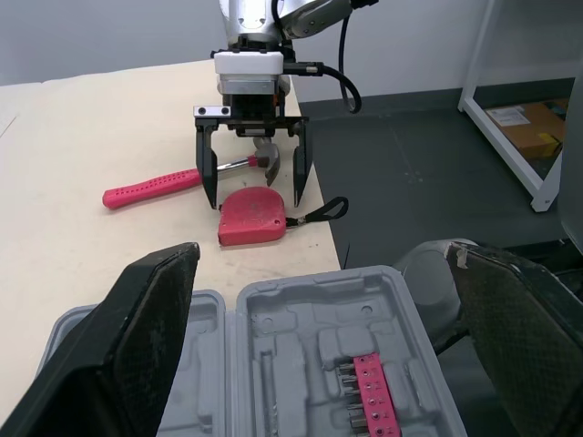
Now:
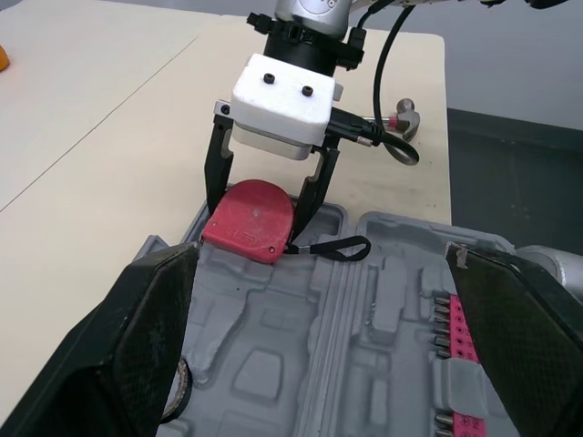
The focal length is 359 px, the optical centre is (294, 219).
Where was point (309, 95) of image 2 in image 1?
moved
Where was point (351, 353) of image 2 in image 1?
out of view
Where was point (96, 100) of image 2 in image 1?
out of view
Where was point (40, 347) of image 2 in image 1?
out of view
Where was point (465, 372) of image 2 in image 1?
out of view
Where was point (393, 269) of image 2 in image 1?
[286, 349]
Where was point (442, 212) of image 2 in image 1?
[325, 250]
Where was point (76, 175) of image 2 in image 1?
out of view
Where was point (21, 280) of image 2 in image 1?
out of view
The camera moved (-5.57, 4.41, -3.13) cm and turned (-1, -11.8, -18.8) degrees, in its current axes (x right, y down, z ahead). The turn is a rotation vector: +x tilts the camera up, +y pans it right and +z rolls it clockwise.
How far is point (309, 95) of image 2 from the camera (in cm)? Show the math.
In image 1: it moved, so can't triangulate
Depth ≈ 16.9 cm
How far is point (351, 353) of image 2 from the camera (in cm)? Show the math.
In image 1: out of view, so can't triangulate
Depth ≈ 22.2 cm
